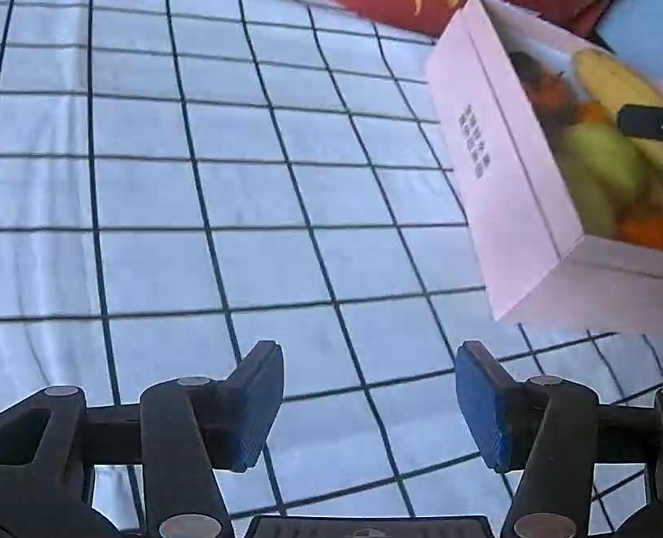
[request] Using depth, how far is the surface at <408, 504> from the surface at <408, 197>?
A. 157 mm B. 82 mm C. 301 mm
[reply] A
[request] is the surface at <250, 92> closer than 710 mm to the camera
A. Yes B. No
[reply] A
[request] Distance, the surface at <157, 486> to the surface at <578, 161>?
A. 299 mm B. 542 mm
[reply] A
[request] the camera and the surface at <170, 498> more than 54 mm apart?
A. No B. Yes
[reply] B
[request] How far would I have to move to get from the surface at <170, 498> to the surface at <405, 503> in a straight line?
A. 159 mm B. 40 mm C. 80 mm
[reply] A
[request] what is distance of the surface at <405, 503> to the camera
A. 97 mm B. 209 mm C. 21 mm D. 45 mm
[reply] B
